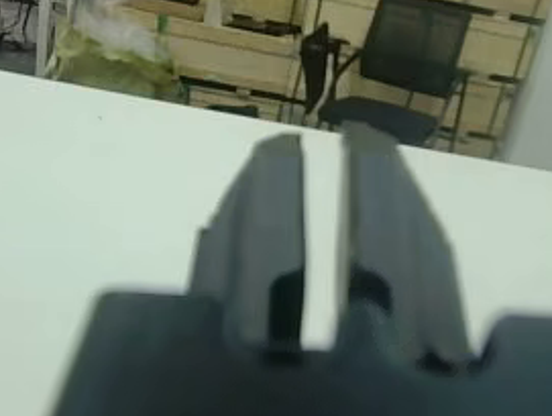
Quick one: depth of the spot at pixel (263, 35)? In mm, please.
3127
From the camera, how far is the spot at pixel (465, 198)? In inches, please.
21.8
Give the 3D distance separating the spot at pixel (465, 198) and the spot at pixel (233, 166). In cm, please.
21.8
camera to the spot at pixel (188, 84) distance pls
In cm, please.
322.5
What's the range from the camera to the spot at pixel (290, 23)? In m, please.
3.103
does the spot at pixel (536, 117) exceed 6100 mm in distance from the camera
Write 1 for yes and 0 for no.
0
